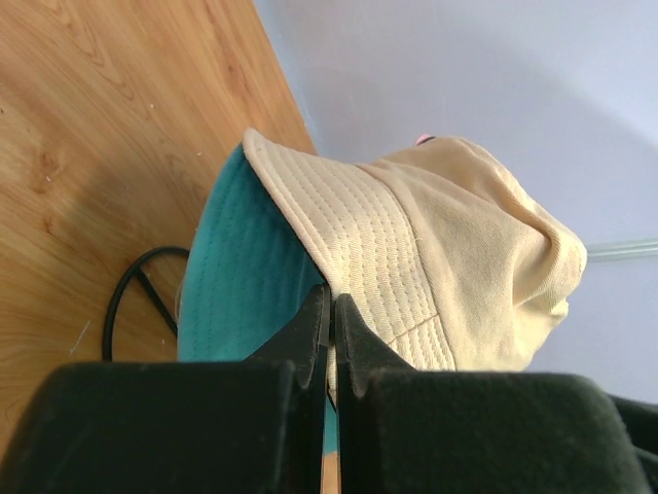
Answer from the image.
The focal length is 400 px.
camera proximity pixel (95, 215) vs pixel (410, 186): pixel (410, 186)
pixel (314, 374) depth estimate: 7.5 cm
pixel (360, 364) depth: 8.2 cm
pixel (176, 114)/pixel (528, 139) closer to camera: pixel (176, 114)
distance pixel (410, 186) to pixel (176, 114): 24.8 cm
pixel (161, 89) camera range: 33.1 cm
